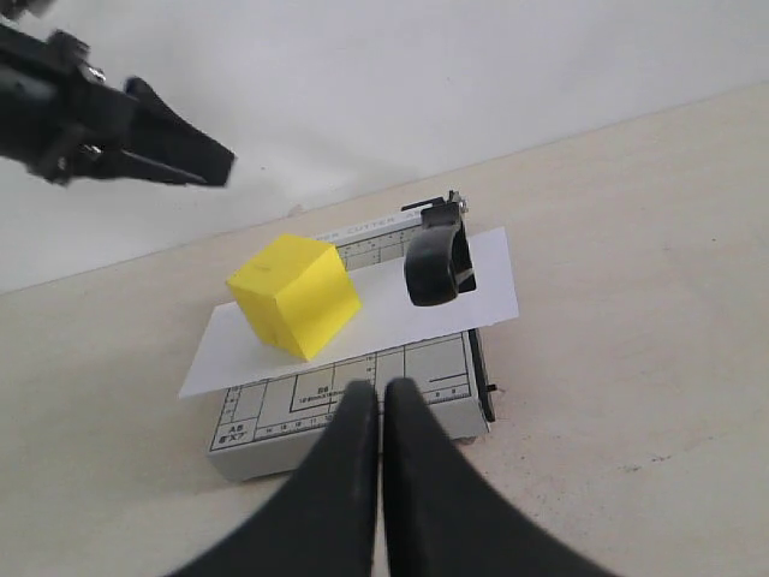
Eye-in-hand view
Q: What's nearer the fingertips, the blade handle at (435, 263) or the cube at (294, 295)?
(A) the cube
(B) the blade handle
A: B
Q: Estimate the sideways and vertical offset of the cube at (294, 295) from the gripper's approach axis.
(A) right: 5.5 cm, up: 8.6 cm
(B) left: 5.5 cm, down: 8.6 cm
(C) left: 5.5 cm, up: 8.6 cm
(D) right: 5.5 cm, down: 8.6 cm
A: B
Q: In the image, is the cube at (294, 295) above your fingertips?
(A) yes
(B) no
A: A
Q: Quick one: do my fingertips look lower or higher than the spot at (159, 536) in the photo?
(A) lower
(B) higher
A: B
